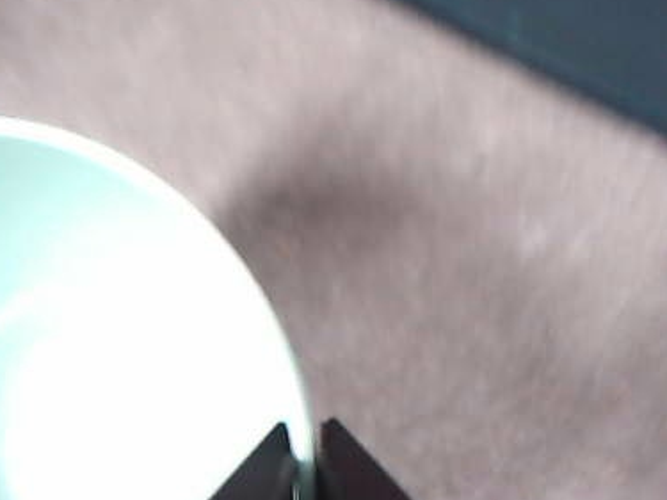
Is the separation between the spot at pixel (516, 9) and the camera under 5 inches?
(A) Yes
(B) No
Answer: B
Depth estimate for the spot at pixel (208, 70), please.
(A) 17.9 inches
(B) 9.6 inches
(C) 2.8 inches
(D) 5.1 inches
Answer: B
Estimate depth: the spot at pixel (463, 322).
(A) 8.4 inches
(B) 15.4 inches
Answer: A
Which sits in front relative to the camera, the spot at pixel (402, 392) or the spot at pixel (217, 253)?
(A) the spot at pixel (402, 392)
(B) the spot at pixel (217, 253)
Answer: B
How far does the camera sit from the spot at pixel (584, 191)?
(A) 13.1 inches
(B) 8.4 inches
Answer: B
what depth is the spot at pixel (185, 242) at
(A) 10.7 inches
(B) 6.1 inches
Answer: B
